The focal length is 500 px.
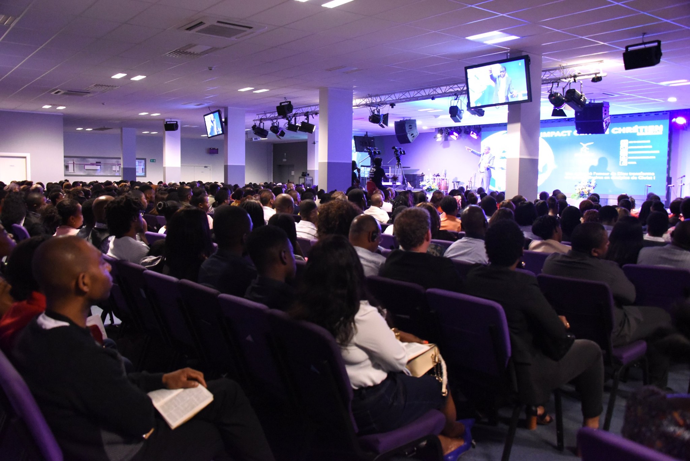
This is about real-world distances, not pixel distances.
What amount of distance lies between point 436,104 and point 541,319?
44.3 feet

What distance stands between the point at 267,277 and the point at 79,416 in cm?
114

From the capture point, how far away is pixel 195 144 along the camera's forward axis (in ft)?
95.1

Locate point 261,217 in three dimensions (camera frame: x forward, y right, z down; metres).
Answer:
(4.84, -0.81, -0.13)

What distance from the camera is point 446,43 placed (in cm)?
782

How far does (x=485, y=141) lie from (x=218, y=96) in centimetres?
1190

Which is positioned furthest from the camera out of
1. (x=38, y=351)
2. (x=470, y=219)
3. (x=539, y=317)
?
(x=470, y=219)

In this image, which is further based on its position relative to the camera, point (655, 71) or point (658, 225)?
point (655, 71)

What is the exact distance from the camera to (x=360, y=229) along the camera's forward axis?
3352 mm

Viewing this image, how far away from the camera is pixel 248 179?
30.9 metres

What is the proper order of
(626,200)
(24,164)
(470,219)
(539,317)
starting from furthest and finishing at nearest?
(24,164), (626,200), (470,219), (539,317)

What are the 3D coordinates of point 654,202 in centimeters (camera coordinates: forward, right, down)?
(680, 423, -39)

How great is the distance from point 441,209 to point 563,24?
315 centimetres

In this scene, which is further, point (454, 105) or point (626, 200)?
point (454, 105)

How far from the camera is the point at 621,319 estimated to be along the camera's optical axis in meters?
3.02

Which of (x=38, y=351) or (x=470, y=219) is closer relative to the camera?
(x=38, y=351)

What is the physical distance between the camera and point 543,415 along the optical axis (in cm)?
295

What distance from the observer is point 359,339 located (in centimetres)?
201

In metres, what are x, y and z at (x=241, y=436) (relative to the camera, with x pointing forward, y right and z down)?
(2.00, -0.42, 0.82)

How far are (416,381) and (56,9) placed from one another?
6.71 meters

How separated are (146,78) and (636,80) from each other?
10734 millimetres

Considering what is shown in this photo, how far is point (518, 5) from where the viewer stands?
5.98 metres

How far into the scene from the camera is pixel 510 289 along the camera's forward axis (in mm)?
2473
